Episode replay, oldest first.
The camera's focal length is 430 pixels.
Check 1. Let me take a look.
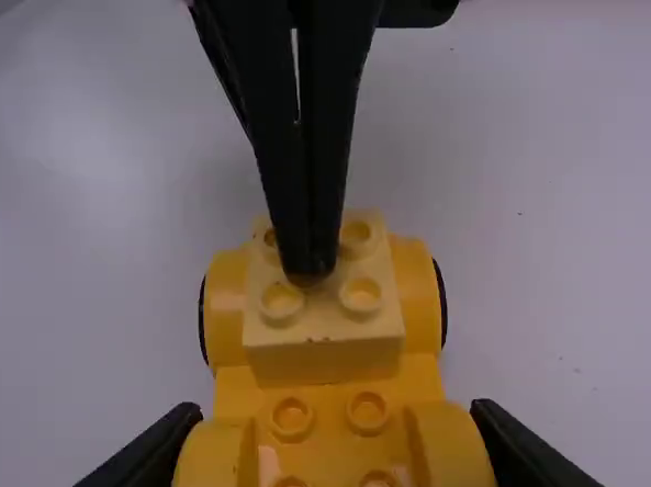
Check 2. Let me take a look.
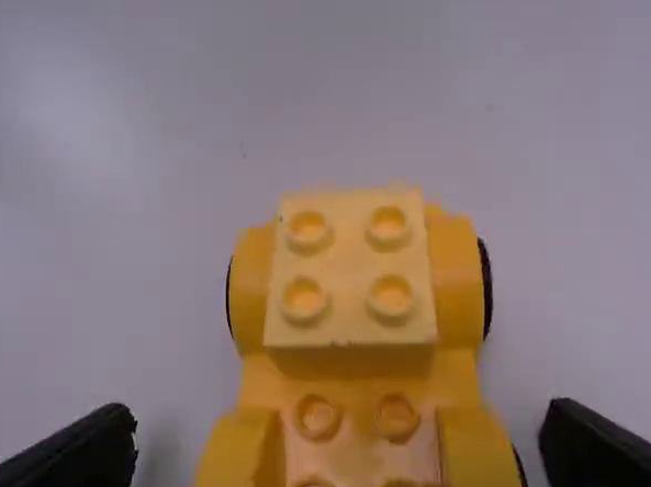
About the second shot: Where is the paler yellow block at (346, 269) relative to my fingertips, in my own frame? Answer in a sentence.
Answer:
Relative to the jaws and in their own frame, the paler yellow block at (346, 269) is 0.1 centimeters to the right, 3.5 centimeters up and 0.7 centimeters forward.
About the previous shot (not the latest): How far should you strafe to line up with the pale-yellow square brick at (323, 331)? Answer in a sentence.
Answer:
Seen from the wrist camera, the pale-yellow square brick at (323, 331) is offset from the fingertips by 0.4 centimeters to the left.
